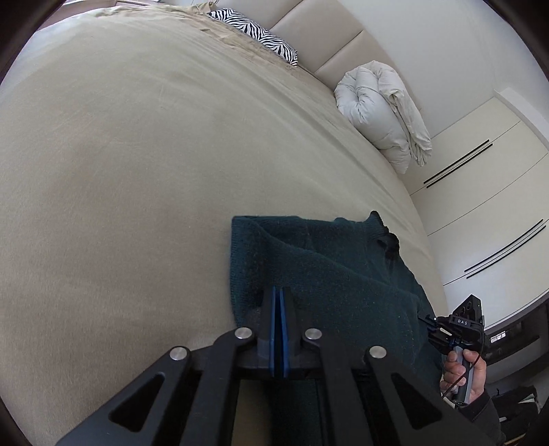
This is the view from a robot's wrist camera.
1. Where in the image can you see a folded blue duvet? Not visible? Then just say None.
None
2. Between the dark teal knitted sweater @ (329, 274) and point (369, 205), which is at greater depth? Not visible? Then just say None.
Point (369, 205).
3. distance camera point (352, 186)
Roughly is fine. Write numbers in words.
Thirteen inches.
